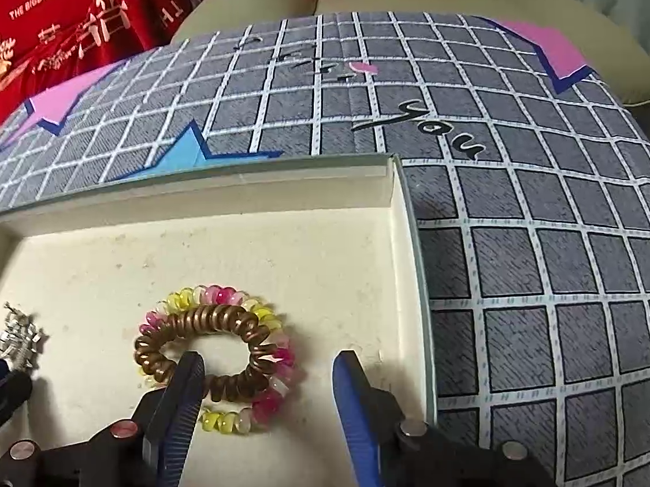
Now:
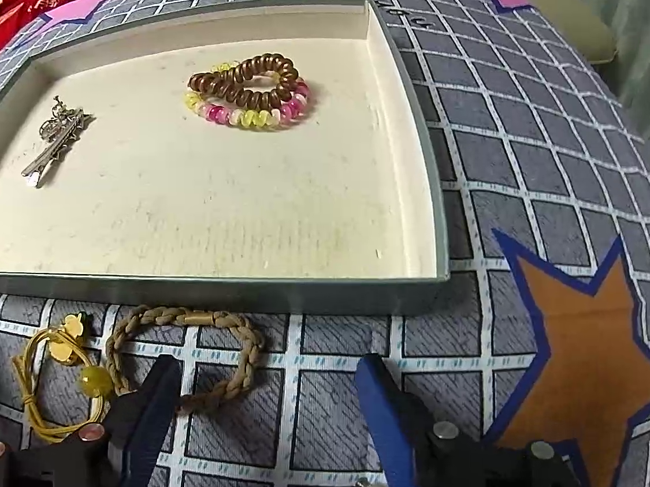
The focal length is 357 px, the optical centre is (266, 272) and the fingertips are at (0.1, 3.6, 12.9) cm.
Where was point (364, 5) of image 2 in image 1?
[386, 163]
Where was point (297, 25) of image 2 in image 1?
[290, 194]
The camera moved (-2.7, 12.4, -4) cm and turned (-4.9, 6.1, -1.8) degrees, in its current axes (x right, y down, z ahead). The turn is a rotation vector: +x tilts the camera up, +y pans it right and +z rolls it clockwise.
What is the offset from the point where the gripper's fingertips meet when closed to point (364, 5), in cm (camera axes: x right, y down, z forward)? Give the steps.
In image 1: (386, 163)
Lens distortion: too large to triangulate
Depth by eye ≈ 18.6 cm
Right of the camera ≈ 6.7 cm
Down from the camera ≈ -18.3 cm
Offset = (right, down, depth) - fingertips = (6.7, -18.3, 18.6) - (0.1, 3.6, 12.9) = (6.6, -21.9, 5.7) cm
Between the fingers? no
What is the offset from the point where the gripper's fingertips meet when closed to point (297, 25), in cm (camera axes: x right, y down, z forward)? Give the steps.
In image 1: (290, 194)
Lens distortion: too large to triangulate
Depth by eye ≈ 20.9 cm
Right of the camera ≈ 2.2 cm
Down from the camera ≈ -17.7 cm
Offset = (right, down, depth) - fingertips = (2.2, -17.7, 20.9) - (0.1, 3.6, 12.9) = (2.1, -21.3, 8.0) cm
Between the fingers? no
